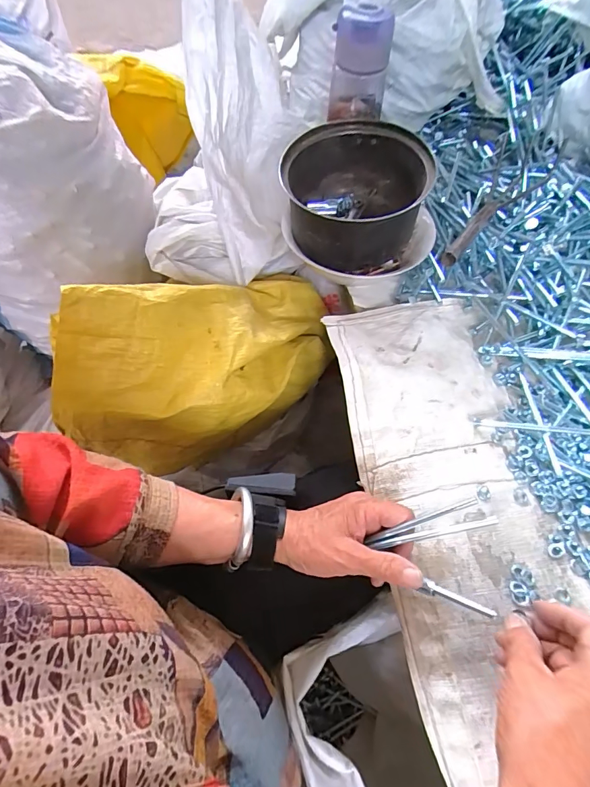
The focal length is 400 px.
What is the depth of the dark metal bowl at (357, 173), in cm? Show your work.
Endpoints: (279, 180), (435, 180)
Real span ≈ 19.9 cm
Apparent span = 435 − 279 = 156 px
Distance from the camera = focal length × real span / apparent span = 400 × 19.9 / 156 = 51.0 cm
